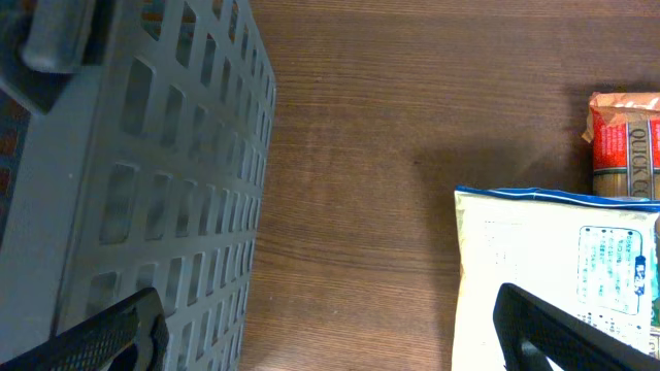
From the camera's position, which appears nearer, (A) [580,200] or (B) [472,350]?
(A) [580,200]

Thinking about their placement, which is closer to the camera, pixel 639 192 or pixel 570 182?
pixel 639 192

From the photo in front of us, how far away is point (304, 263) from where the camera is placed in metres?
0.34

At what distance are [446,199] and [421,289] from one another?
0.09 m

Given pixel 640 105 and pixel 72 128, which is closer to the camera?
pixel 72 128

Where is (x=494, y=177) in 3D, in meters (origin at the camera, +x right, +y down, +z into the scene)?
(0.160, -0.009, 0.327)

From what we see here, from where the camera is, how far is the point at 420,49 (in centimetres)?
35.2

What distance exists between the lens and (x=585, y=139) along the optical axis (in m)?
0.32

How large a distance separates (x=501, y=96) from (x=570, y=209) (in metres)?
0.14

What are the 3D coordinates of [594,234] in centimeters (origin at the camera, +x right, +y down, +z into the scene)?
(19.8, 3.6, 24.8)

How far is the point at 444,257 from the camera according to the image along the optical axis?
32.4 centimetres

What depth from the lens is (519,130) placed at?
0.33 m

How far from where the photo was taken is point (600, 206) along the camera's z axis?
244 mm

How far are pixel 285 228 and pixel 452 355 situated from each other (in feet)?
0.64

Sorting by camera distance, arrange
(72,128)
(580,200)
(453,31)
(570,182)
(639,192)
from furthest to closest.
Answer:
(453,31), (570,182), (639,192), (580,200), (72,128)

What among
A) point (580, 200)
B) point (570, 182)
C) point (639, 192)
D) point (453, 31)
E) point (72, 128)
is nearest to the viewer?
point (72, 128)

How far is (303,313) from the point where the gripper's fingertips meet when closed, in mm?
258

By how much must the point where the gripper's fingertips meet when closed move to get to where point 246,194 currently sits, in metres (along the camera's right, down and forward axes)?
(-0.071, -0.027, 0.192)

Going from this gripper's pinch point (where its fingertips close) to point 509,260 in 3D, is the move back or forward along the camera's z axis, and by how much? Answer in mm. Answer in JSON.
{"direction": "forward", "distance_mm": 180}

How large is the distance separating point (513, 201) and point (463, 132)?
9.7 centimetres

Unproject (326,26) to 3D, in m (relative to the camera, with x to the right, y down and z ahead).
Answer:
(-0.005, -0.178, 0.369)

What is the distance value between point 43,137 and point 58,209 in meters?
0.02

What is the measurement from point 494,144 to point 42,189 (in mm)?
343

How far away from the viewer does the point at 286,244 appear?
0.35 metres

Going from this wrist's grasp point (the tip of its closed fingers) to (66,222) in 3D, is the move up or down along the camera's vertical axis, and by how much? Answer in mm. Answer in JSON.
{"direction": "up", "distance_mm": 24}

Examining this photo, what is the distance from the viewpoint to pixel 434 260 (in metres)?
0.33

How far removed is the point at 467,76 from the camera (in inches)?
13.47
